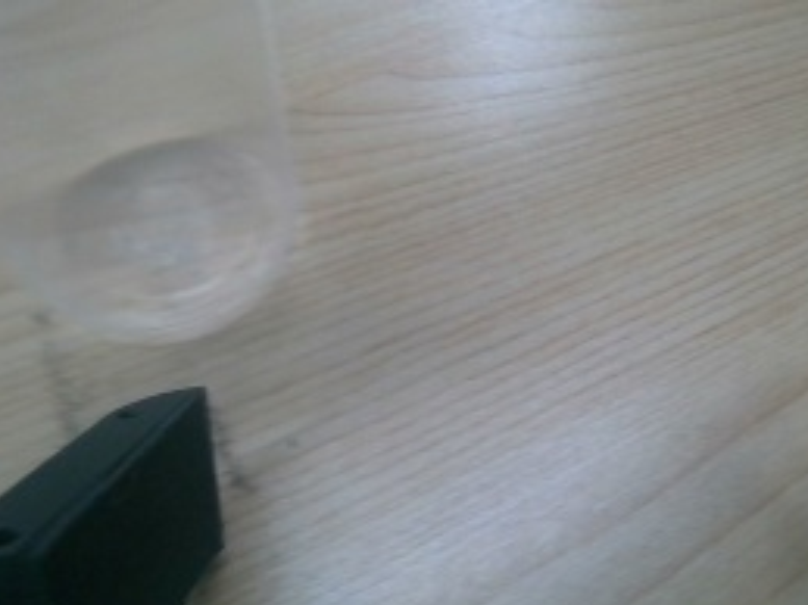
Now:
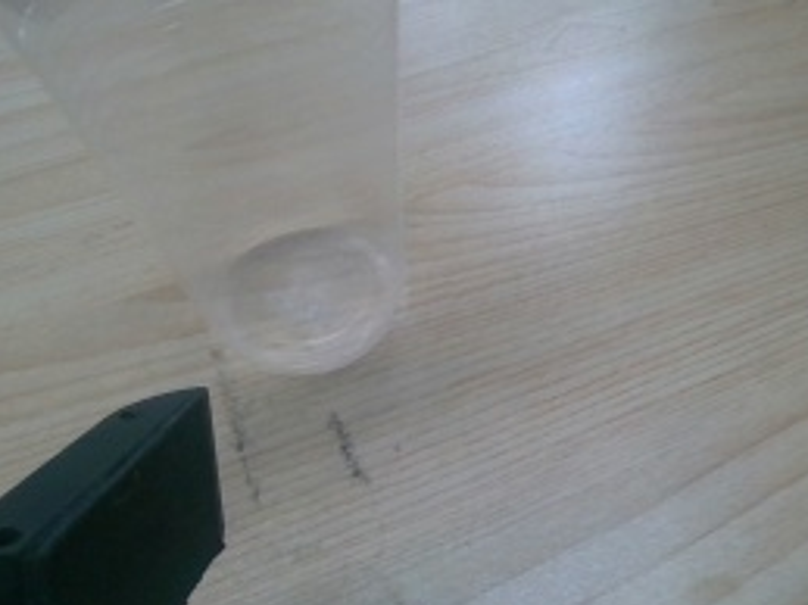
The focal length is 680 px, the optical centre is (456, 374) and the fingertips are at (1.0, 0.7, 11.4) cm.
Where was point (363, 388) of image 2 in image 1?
[246, 359]
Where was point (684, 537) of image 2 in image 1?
[676, 543]
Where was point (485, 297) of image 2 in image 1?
[410, 228]
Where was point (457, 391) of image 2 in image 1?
[373, 359]
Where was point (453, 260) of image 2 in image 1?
[367, 178]
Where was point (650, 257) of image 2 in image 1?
[623, 169]
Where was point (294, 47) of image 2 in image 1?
out of view
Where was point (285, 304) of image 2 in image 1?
[137, 244]
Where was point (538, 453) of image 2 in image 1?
[483, 441]
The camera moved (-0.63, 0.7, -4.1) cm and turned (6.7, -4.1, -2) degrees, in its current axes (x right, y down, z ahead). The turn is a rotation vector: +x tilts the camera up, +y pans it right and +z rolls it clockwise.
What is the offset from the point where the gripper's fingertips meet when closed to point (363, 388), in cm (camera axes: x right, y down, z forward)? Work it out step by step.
Same point in image 1: (246, 359)
Lens distortion: small
Corrected for the turn = (246, 359) rotated by (-6.7, 4.1, 2) degrees = (297, 432)
Shift in x = 297 - 363 = -66 px
Pixels from centre = 297 - 456 = -159 px
Depth = (focal length * move right - pixels from centre * move ahead) / shift = (680 * (-0.63) - (-159) * (-4.1)) / (-66) = (-428.4 - 651.9) / (-66) = -1080.3 / (-66) = 16.4 cm
Right of the camera = (x - centre x) * depth / focal length = (363 - 456) * 16.4 / 680 = -2.2 cm
Down from the camera = (y - centre y) * depth / focal length = (388 - 374) * 16.4 / 680 = 0.3 cm
Offset = (right, down, depth) - fingertips = (-2.2, 0.3, 16.4) - (1.0, 0.7, 11.4) = (-3.2, -0.4, 5.0) cm
If I closed now, would that point be between the fingertips? no
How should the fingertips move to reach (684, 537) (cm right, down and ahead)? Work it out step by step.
Same point in image 1: (676, 543)
Lens distortion: small
Corrected for the turn = (676, 543) rotated by (-6.7, 4.1, 2) degrees = (733, 645)
Shift in y = 645 - 537 = 108 px
Pixels from centre = 645 - 374 = 271 px
Depth = (focal length * move down - pixels from centre * move ahead) / shift = (680 * 0.7 - 271 * (-4.1)) / 108 = (476 - (-1111.1)) / 108 = 1587.1 / 108 = 14.7 cm
Right of the camera = (x - centre x) * depth / focal length = (684 - 456) * 14.7 / 680 = 4.9 cm
Down from the camera = (y - centre y) * depth / focal length = (537 - 374) * 14.7 / 680 = 3.5 cm
Offset = (right, down, depth) - fingertips = (4.9, 3.5, 14.7) - (1.0, 0.7, 11.4) = (3.9, 2.8, 3.3) cm
If I closed now, would that point be between the fingertips? no
